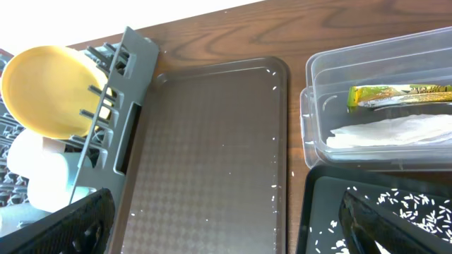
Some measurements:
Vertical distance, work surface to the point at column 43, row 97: 5 inches
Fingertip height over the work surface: 11 inches
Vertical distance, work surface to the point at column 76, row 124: 3 inches
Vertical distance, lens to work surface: 14 inches
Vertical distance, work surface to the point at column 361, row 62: 3 inches
